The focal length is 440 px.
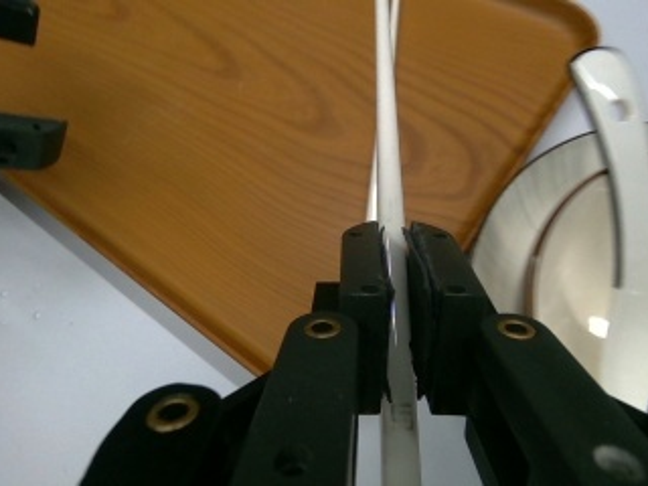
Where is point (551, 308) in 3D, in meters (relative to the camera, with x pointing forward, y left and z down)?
(0.125, -0.068, 0.020)

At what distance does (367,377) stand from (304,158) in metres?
0.160

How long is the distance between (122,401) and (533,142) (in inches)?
8.41

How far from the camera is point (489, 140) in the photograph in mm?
216

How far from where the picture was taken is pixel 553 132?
215 mm

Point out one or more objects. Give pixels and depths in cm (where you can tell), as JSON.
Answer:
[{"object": "white chopsticks", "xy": [387, 130]}, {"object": "white spoon", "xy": [636, 213], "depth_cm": 11.9}, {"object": "bowl", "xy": [523, 233], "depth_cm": 16.3}]

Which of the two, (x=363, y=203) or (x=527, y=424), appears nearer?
(x=527, y=424)

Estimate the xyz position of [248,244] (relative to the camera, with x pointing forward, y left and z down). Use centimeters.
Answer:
(20.6, 3.5, 0.0)

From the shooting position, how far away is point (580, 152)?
17.3 cm

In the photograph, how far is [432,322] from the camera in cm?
7.7

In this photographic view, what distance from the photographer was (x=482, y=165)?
210 millimetres

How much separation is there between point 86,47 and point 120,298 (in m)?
0.177

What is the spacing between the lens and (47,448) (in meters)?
0.179

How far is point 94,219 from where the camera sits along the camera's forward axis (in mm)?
222

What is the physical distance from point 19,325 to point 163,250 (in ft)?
0.230

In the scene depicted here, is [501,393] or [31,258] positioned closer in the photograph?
[501,393]

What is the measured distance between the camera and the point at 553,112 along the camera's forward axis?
20.8 cm

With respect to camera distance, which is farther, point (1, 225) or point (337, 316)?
point (1, 225)
